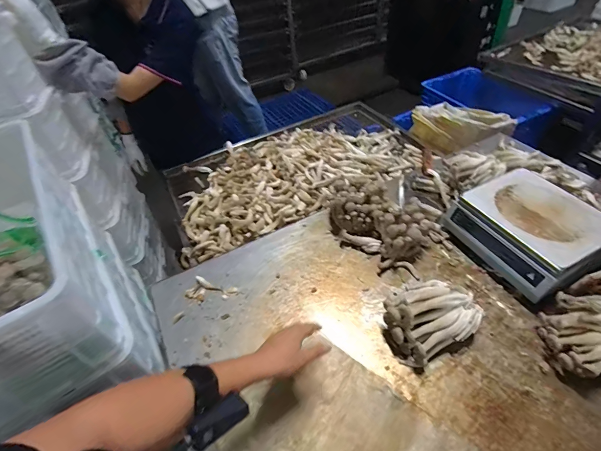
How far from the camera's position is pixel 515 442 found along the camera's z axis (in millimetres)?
518

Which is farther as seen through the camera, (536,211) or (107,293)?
(536,211)

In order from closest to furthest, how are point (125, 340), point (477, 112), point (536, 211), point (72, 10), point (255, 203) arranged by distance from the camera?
point (125, 340) < point (536, 211) < point (255, 203) < point (477, 112) < point (72, 10)

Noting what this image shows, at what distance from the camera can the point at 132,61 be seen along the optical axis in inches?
40.48

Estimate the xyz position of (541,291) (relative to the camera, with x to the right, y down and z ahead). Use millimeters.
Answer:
(464, 128, 633)

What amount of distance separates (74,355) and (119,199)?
0.78 m

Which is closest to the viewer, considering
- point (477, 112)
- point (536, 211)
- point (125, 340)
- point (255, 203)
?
point (125, 340)

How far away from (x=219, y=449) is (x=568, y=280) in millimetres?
717

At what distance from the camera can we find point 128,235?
1.15m

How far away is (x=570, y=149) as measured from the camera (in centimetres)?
154.0

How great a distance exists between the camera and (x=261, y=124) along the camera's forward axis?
8.221ft

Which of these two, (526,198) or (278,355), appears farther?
(526,198)

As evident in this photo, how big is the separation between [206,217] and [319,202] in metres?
0.38

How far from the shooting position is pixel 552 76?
65.16 inches

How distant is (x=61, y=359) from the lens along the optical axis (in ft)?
1.54

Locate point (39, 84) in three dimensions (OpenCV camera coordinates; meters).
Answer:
(-0.664, -0.359, 0.833)

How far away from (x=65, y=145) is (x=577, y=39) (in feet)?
8.06

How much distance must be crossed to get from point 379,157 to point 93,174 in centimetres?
92.7

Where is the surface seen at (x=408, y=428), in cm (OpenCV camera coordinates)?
(17.8, 33.3, 53.9)

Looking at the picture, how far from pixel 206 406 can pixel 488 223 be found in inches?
25.82

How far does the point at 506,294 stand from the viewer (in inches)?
27.45

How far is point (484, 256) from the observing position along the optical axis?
28.94 inches

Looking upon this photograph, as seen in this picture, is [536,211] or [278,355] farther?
[536,211]
